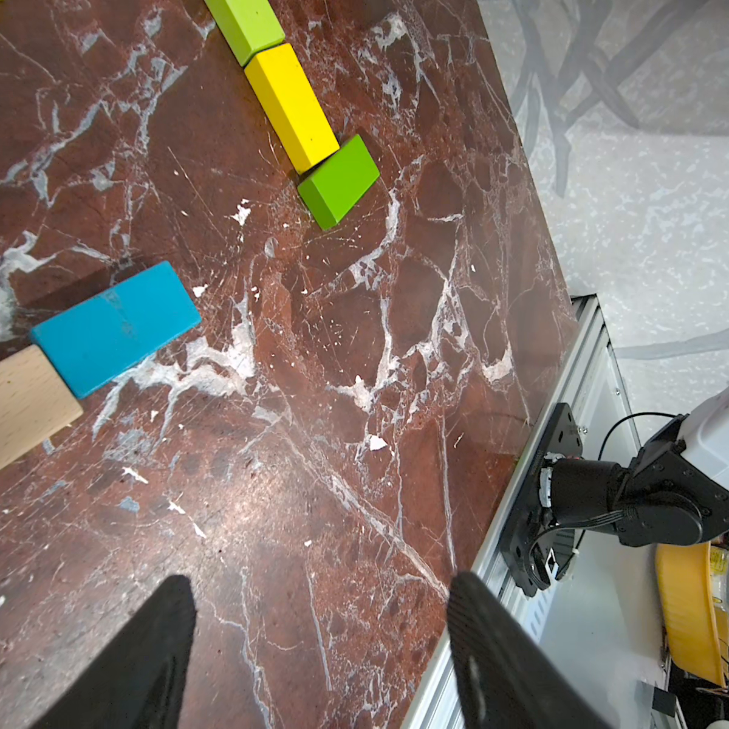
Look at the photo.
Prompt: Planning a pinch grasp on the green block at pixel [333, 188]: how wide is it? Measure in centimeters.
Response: It measures about 3.2 centimeters.

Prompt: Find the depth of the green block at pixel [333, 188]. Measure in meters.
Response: 0.252 meters or so.

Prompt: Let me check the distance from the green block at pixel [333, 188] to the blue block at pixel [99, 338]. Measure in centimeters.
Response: It comes to 16.0 centimeters.

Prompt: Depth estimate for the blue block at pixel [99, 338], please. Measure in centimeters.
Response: 16.1 centimeters from the camera.

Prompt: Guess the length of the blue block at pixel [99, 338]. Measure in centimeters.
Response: 5.9 centimeters, roughly.

